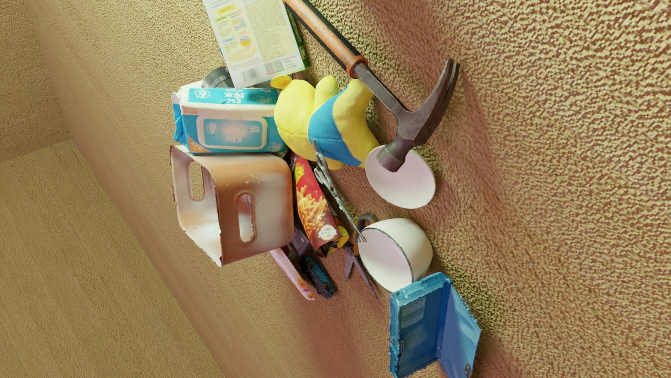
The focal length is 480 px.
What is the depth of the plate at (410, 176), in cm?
66.0
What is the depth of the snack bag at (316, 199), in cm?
87.8
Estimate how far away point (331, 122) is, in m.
0.686
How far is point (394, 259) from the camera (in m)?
0.695
